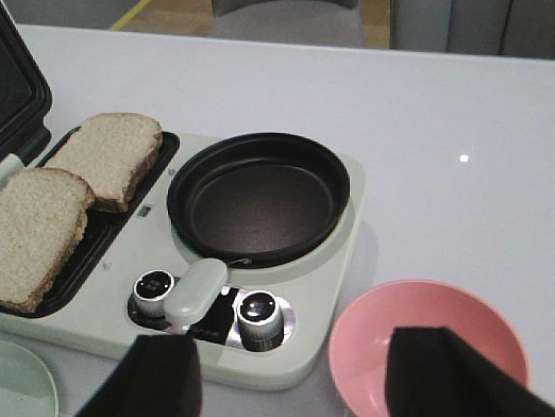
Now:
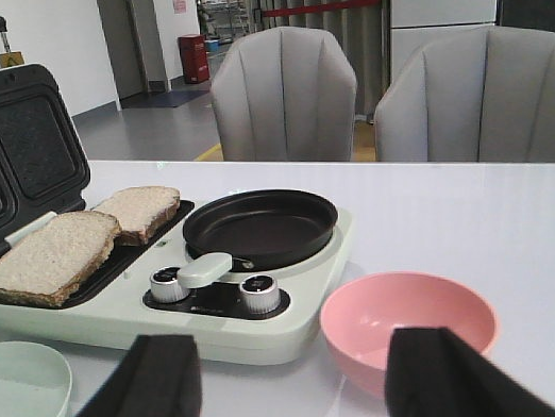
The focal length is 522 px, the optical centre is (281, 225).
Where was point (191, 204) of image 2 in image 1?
[176, 140]
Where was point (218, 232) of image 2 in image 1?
[209, 192]
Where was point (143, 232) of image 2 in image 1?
[120, 199]
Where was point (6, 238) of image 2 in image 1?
out of view
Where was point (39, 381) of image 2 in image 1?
[24, 387]
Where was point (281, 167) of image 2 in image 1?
[279, 53]
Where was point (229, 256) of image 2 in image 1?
[223, 268]
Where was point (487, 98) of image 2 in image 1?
out of view
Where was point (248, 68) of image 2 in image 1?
out of view
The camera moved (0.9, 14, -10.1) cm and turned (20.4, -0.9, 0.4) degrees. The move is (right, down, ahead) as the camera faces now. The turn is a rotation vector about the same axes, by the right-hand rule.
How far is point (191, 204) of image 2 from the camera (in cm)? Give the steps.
In image 1: (176, 140)
Lens distortion: small
Corrected for the turn = (176, 140) rotated by (-20.4, 0.9, -0.4) degrees = (184, 329)
Parallax in y = 329 - 204 = 125 px
Pixels from centre = 329 - 225 = 104 px
Depth = (focal length × move down - pixels from centre × move ahead) / parallax = (522 × 14 - 104 × (-10.1)) / 125 = (7308 - (-1050.4)) / 125 = 8358.4 / 125 = 66.9 cm
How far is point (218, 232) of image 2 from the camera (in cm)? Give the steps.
In image 1: (209, 192)
Lens distortion: small
Corrected for the turn = (209, 192) rotated by (-20.4, 0.9, -0.4) degrees = (215, 383)
Parallax in y = 383 - 232 = 151 px
Pixels from centre = 383 - 225 = 158 px
Depth = (focal length × move down - pixels from centre × move ahead) / parallax = (522 × 14 - 158 × (-10.1)) / 151 = (7308 - (-1595.8)) / 151 = 8903.8 / 151 = 59.0 cm
